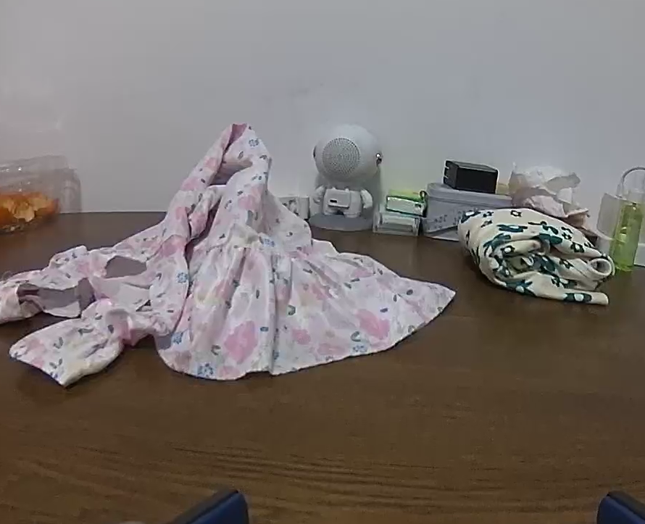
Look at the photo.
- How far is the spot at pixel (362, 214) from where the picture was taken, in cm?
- Approximately 67.2 centimetres.
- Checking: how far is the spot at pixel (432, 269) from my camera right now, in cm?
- About 52.2 centimetres.
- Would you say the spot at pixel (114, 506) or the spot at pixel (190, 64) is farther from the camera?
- The spot at pixel (190, 64) is the more distant one.
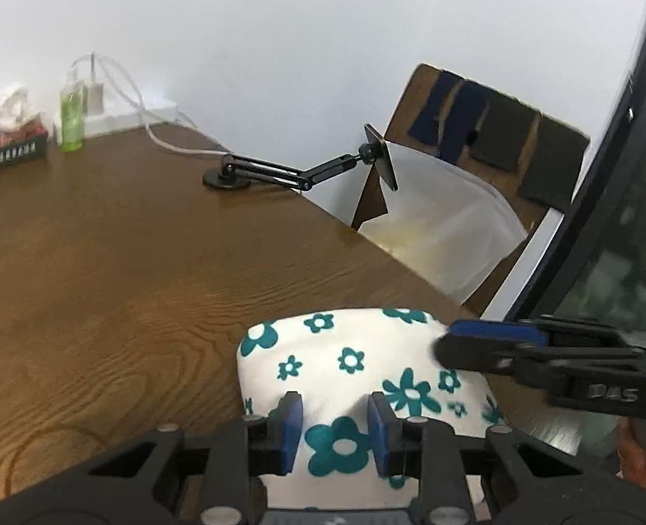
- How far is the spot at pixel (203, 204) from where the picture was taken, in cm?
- Approximately 39.5 centimetres.
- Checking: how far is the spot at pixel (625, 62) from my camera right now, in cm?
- About 63.5 centimetres.
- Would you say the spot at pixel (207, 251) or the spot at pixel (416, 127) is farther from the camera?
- The spot at pixel (416, 127) is the more distant one.
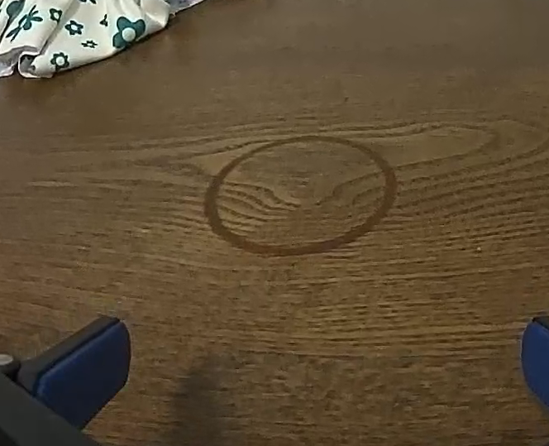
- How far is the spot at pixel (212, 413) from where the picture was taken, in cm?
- Approximately 17.6 centimetres.
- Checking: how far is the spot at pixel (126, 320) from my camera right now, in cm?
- About 21.1 centimetres.
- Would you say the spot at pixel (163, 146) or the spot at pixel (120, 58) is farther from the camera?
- The spot at pixel (120, 58) is the more distant one.
